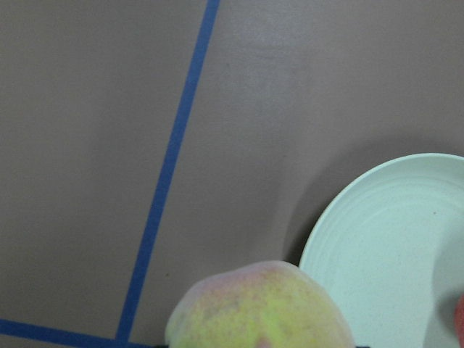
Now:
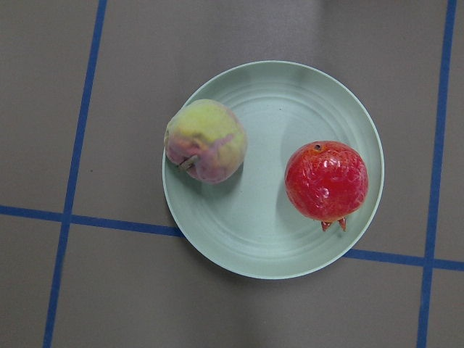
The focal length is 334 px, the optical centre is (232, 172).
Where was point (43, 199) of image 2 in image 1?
[84, 315]
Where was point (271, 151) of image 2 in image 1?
[418, 269]
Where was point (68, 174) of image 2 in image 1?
[128, 278]
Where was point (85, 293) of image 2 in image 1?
out of view
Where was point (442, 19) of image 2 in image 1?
out of view
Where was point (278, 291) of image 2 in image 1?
out of view
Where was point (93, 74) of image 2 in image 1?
[179, 130]
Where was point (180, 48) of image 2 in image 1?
[305, 111]
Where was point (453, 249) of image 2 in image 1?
out of view
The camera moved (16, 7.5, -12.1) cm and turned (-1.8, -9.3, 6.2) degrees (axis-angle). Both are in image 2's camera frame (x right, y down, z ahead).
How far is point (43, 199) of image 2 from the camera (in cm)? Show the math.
Match in image 1: (84, 315)
Lens distortion: small
Corrected for the turn = (84, 315) rotated by (1.8, 9.3, -6.2) degrees = (161, 307)
Shift in x = 161 − 43 = 118 px
Pixels from centre = 161 − 232 = -71 px
Depth = (focal length × move right − pixels from centre × move ahead) / shift = (334 × 16 − (-71) × (-12.1)) / 118 = (5344 − 859.1) / 118 = 4484.9 / 118 = 38.0 cm
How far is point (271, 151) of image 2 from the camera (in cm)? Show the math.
Match in image 1: (418, 269)
Lens distortion: small
Corrected for the turn = (418, 269) rotated by (1.8, 9.3, -6.2) degrees = (505, 242)
Shift in x = 505 − 271 = 234 px
Pixels from centre = 505 − 232 = 273 px
Depth = (focal length × move right − pixels from centre × move ahead) / shift = (334 × 16 − 273 × (-12.1)) / 234 = (5344 − (-3303.3)) / 234 = 8647.3 / 234 = 37.0 cm
